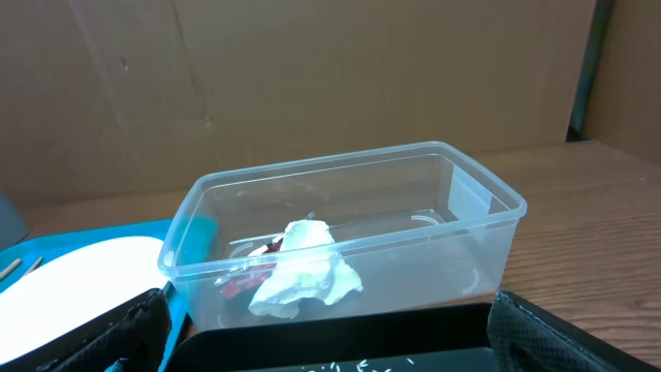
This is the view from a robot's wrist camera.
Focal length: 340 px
In the comparison between the surface at (584,323) and the surface at (143,248), the closer to the camera is the surface at (584,323).
In this photo, of the surface at (88,334) and the surface at (156,117), the one closer to the camera is the surface at (88,334).
The distance between the lens and the surface at (414,176) is 444 mm.
Measured from the camera, the surface at (137,81) is 540 mm away.
The vector from the surface at (22,204) to the surface at (584,323) has a length of 869 mm.
The camera's distance to the surface at (22,204) comes out to 624 mm.
distance from the surface at (156,117) to the surface at (414,176) is roughly 439 mm
The direct distance between the surface at (137,81) and the surface at (143,248) works out to 285 mm.
